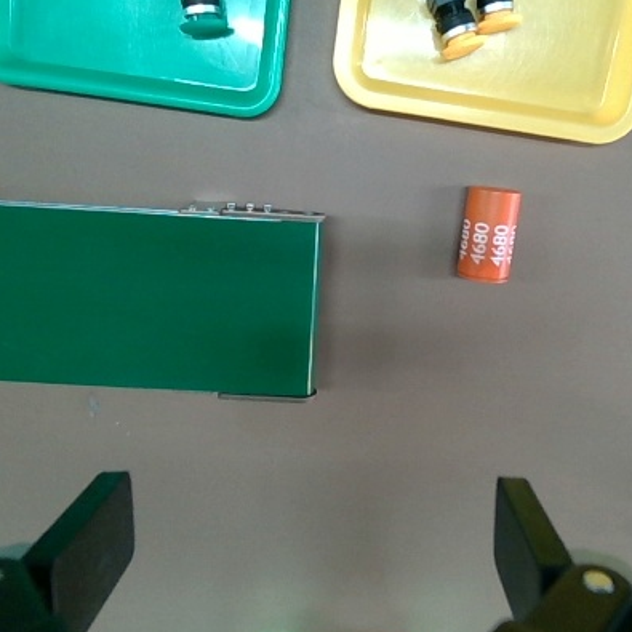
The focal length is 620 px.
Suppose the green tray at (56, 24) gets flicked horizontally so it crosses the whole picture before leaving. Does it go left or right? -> Right.
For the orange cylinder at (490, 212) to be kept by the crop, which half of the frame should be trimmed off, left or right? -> Left.
